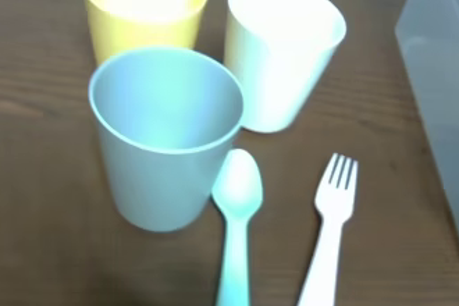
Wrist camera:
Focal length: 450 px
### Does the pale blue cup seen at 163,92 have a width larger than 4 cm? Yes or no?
Yes

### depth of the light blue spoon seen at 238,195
Seen from the camera, the light blue spoon seen at 238,195 lies at a depth of 28.7 cm.

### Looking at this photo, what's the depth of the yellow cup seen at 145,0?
From the viewpoint of this photo, the yellow cup seen at 145,0 is 30.4 cm away.

